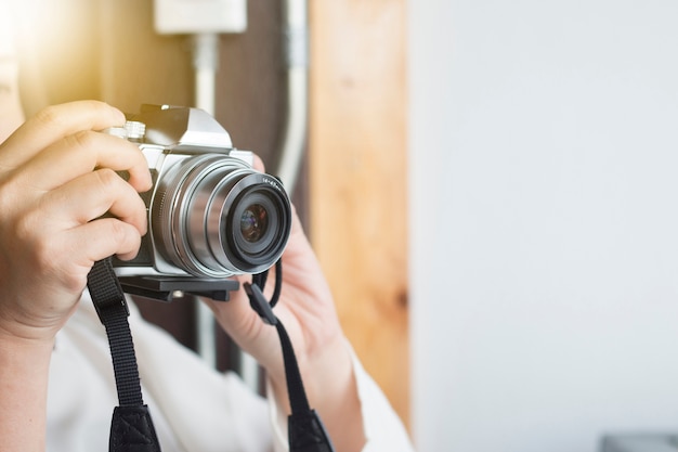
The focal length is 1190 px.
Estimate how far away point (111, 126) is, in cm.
54.0
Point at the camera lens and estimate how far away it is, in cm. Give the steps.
Location: (220, 217)
Endpoints: (153, 204), (289, 231)
Size in the image = √((289 - 153)² + (231 - 204)²) = 139 px
True size ≈ 6.3 cm
Depth = focal length × true size / size in the image = 1190 × 6.3 / 139 = 53.9 cm
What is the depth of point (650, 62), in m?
0.695
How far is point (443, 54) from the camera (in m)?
0.771
